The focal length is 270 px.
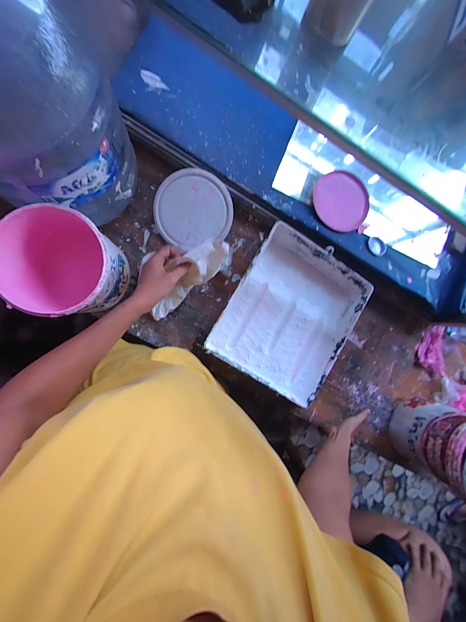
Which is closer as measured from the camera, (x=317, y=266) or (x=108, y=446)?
(x=108, y=446)

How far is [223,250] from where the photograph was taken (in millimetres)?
499

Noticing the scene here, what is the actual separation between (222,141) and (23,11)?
1.416 feet

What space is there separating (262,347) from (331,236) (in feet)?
1.021

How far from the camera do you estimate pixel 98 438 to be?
19.1 cm

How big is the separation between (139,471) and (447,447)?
0.673 meters

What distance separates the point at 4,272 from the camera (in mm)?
446

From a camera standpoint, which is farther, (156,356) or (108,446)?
(156,356)

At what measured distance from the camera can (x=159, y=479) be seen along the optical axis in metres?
0.196

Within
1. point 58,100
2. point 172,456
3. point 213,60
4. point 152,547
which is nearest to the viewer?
point 152,547

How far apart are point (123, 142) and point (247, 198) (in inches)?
11.14

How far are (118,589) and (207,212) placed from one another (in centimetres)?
61.6

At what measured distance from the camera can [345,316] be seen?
669 mm

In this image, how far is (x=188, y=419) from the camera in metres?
0.268

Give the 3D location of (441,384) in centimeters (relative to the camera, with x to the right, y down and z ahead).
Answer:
(57.4, 20.1, 73.3)

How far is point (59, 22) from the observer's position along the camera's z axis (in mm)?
270

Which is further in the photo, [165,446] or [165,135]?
[165,135]

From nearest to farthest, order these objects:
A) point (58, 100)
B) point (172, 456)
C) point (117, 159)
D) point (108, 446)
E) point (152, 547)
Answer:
point (152, 547) < point (108, 446) < point (172, 456) < point (58, 100) < point (117, 159)

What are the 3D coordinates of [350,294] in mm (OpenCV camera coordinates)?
(306, -42, 692)

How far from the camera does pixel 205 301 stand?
2.151 feet

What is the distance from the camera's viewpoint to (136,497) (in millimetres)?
177

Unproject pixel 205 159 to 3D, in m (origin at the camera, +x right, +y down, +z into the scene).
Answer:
(-0.064, -0.348, 0.612)

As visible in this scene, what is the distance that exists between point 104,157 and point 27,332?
1.037 metres
